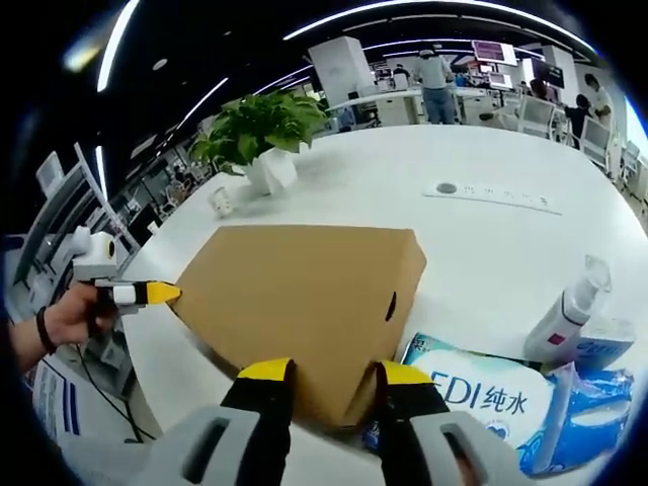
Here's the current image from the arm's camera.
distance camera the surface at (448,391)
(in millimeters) roughly 101 mm
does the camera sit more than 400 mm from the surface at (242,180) yes
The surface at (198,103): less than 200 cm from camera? no
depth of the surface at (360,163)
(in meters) roughly 0.549 m
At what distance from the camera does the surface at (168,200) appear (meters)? roughly 3.443 m
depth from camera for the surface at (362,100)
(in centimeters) roughly 251.0 cm
